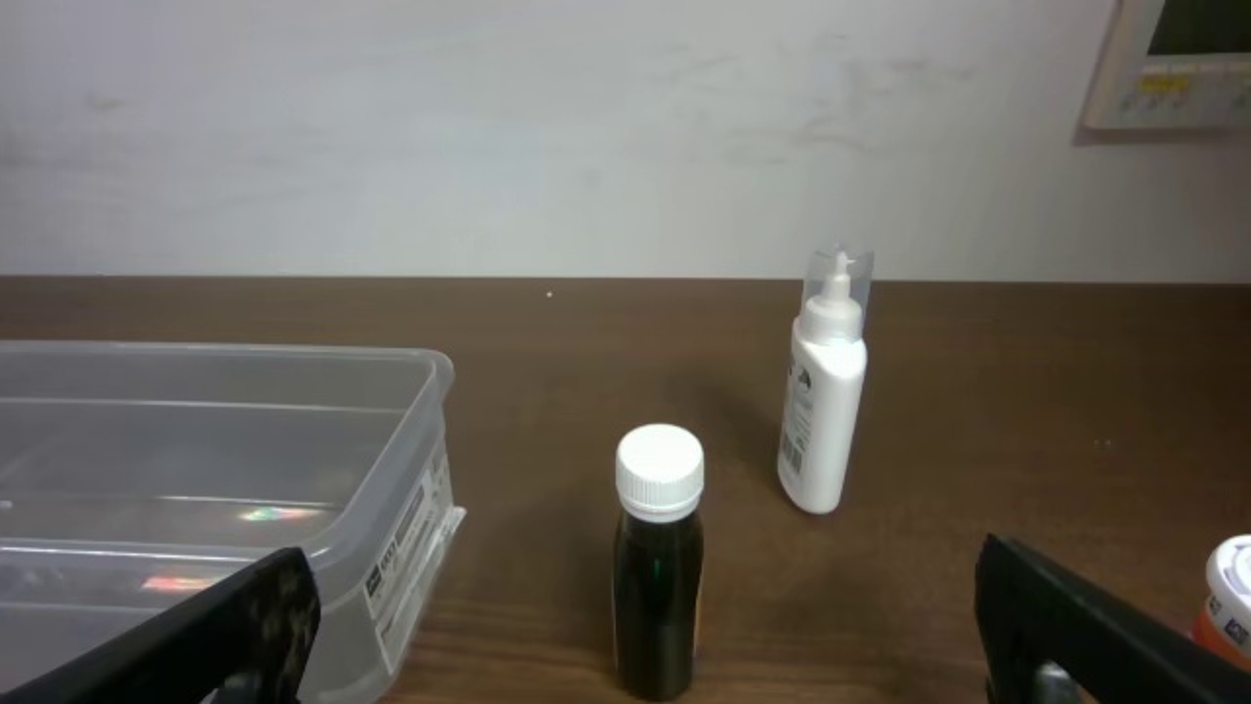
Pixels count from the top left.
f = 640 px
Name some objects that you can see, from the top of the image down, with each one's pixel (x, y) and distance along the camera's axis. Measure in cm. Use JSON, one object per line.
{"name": "white wall-mounted device", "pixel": [1165, 63], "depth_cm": 48.8}
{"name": "white spray bottle", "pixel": [829, 358], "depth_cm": 29.6}
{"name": "dark bottle with white cap", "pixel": [659, 468], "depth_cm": 20.6}
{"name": "clear plastic container", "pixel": [135, 480], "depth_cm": 35.8}

